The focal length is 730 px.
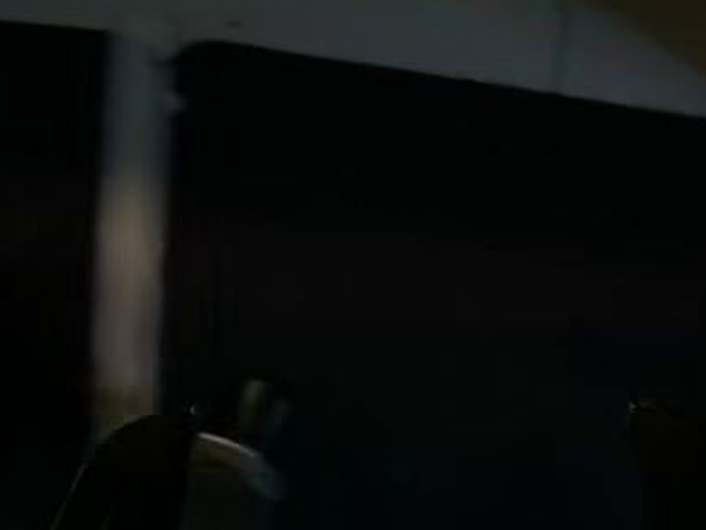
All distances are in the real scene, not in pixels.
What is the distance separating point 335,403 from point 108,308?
23.0 centimetres

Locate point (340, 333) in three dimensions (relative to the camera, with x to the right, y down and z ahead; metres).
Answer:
(-0.011, 0.065, 0.682)

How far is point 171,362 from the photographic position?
677 mm

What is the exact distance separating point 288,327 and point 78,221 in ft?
0.72

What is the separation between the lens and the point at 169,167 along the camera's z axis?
2.238ft

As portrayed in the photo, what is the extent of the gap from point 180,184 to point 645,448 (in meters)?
0.62

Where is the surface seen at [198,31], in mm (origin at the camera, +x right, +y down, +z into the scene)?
(-142, -215, 688)

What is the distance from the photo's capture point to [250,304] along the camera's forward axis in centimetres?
68.1

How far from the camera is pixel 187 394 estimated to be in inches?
26.65

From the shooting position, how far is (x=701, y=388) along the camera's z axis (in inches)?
27.12

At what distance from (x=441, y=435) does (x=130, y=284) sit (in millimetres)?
326

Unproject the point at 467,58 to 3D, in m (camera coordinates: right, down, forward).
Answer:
(0.109, -0.193, 0.699)

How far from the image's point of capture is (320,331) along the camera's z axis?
68.2 cm

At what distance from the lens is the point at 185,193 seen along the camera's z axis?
68.2cm

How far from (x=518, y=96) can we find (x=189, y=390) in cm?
41.7

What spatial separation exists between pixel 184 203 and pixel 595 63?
413 mm

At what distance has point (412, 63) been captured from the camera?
27.40 inches

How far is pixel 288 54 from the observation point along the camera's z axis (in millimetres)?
691
